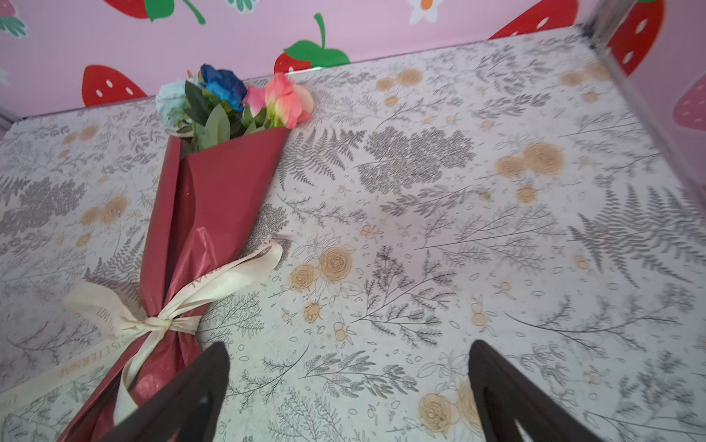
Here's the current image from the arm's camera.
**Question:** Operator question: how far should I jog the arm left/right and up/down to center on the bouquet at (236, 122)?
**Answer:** Left 16.8 centimetres, then up 3.5 centimetres

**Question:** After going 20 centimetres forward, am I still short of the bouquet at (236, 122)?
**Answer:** Yes

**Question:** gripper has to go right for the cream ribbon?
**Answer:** No

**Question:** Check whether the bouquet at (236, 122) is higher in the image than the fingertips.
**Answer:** Yes

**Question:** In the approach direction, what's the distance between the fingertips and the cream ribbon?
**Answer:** 17.4 centimetres

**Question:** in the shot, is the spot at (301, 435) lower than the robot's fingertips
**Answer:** Yes

